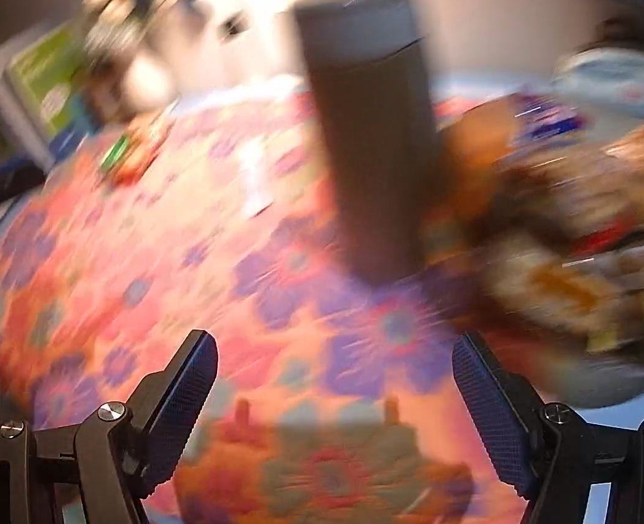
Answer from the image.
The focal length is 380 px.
In the real scene, pixel (226, 386) and pixel (21, 108) are separated by 75.0 cm, point to point.
Relative to the camera, pixel (211, 443) sits at a depth of 21.9 cm.
Pixel (462, 96) has a depth from the camera of 42.5 cm.
The camera sees pixel (353, 523) at a depth of 16.7 cm.
Looking through the camera, pixel (249, 393) is about 23.9 cm away.
